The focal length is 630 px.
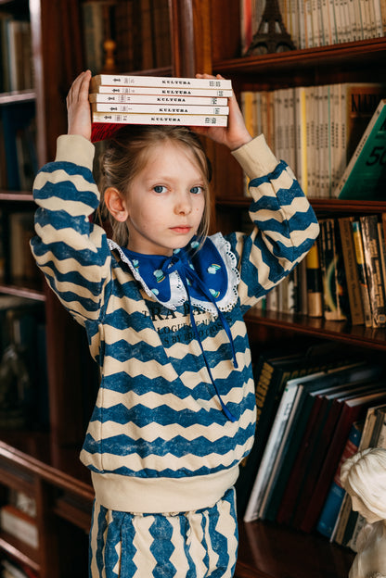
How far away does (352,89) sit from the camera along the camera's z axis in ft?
4.52

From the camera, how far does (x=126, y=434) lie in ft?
3.59

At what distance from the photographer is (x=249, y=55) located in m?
1.47

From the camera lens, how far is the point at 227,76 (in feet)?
4.95

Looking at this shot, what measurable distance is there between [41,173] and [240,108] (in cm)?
68

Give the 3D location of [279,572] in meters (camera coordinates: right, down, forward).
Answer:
(0.18, 0.60, 1.33)

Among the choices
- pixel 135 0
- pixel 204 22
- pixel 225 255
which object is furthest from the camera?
pixel 135 0

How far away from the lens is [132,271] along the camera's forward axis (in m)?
1.10

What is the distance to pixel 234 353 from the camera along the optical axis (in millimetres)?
1131

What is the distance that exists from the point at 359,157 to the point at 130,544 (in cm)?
89

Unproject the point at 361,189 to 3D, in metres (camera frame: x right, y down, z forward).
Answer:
(0.37, -0.22, 1.37)

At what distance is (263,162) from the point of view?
46.3 inches

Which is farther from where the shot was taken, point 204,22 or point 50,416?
point 50,416

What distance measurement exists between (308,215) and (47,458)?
45.4 inches

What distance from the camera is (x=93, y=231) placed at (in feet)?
3.39

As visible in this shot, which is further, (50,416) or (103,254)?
(50,416)

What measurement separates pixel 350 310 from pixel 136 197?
564 millimetres

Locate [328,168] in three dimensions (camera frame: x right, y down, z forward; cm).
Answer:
(31, -27, 141)

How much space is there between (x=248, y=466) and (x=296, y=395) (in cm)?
22

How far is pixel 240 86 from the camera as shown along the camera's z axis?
1.54 meters

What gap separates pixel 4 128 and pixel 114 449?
1444 mm

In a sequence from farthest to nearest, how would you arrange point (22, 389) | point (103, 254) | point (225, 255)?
point (22, 389)
point (225, 255)
point (103, 254)

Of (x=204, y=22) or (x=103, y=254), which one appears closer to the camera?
(x=103, y=254)
